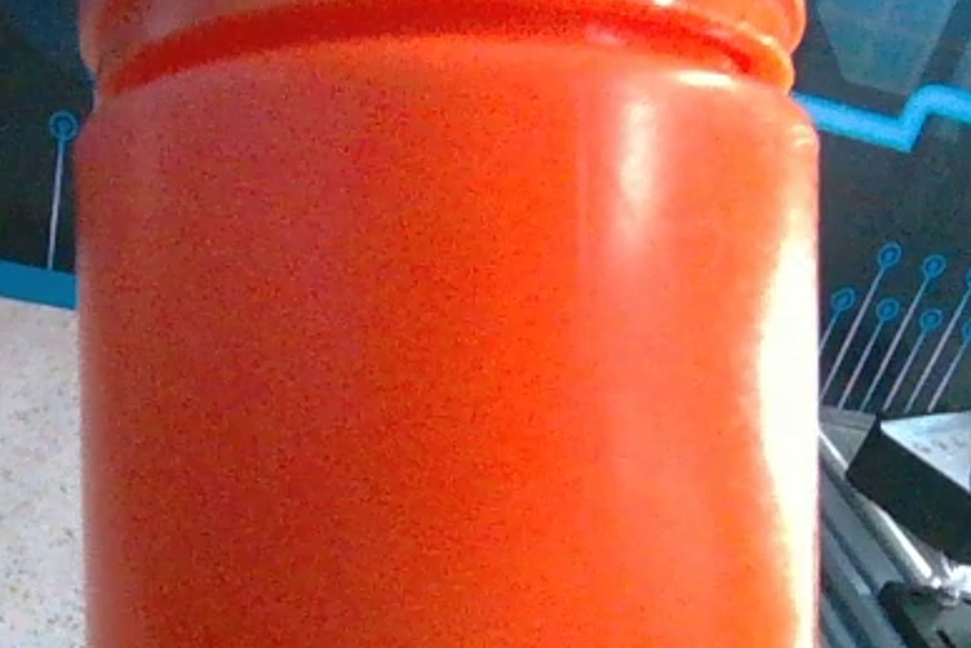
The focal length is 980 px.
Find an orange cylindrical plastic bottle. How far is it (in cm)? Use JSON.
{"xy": [449, 148], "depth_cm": 4.8}
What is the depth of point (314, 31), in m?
0.05
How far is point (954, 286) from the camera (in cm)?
69.5
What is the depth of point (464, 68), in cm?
4.8
